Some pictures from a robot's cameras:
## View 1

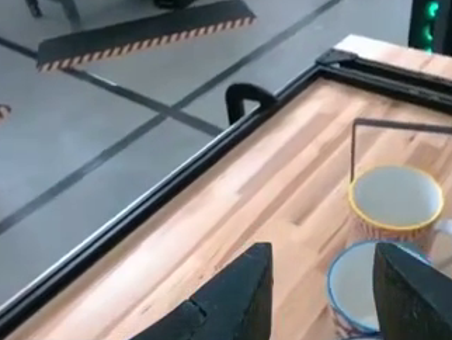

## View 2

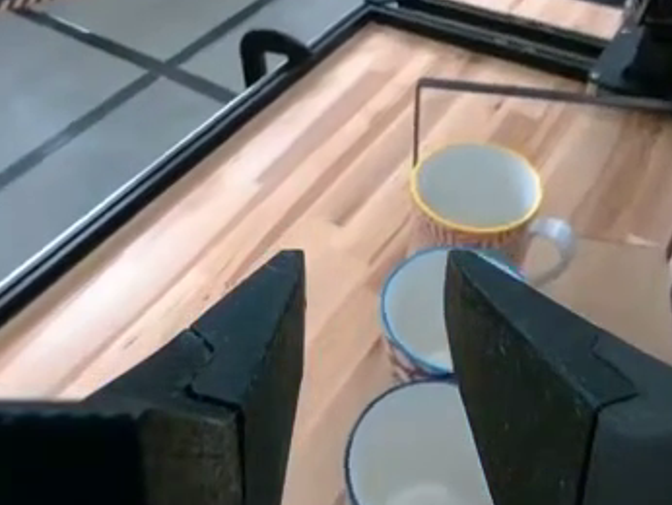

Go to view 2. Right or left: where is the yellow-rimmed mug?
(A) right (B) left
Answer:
(A)
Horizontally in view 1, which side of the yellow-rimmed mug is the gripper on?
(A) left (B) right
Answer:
(A)
